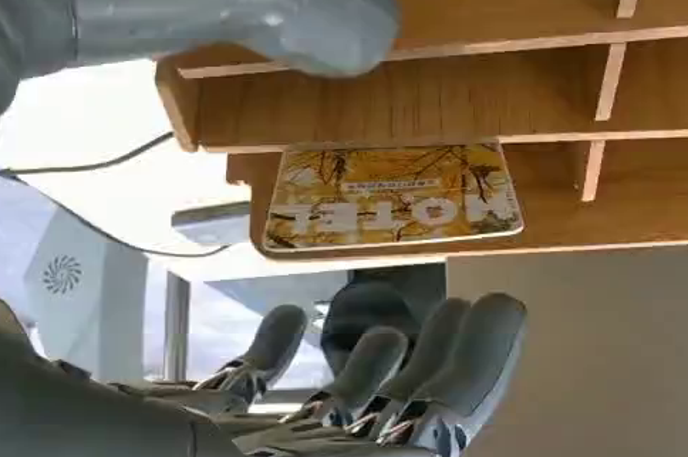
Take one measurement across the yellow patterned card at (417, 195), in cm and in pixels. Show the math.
Physical span ≈ 5.3 cm
Opposite edges: (271, 202), (514, 191)
Span in pixels = √((514 - 271)² + (202 - 191)²) = 243 px
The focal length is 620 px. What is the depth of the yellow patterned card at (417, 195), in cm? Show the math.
Depth = focal length · physical span / span in pixels = 620 · 5.3 / 243 = 13.5 cm
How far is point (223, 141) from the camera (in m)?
0.150
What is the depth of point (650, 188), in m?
0.170
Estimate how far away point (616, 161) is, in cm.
17.4
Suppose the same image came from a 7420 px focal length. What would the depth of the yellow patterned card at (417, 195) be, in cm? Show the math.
Depth = focal length · physical span / span in pixels = 7420 · 5.3 / 243 = 161.8 cm
